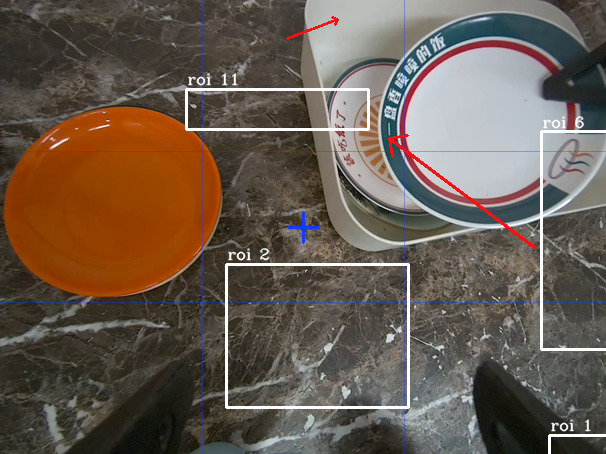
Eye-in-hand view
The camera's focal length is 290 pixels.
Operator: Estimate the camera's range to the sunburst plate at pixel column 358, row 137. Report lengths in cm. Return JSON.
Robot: {"answer_cm": 30.3}
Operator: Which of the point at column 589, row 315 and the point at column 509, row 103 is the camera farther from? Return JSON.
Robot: {"answer": "point at column 589, row 315"}
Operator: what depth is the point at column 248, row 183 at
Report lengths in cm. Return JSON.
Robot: {"answer_cm": 29.8}
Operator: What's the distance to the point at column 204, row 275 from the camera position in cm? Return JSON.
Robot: {"answer_cm": 27.3}
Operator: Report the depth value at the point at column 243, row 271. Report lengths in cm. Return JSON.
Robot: {"answer_cm": 27.8}
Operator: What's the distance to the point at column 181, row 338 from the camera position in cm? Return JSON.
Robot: {"answer_cm": 26.0}
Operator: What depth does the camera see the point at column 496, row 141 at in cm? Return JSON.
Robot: {"answer_cm": 23.5}
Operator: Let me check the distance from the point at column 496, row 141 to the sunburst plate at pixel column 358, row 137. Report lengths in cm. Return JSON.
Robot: {"answer_cm": 13.1}
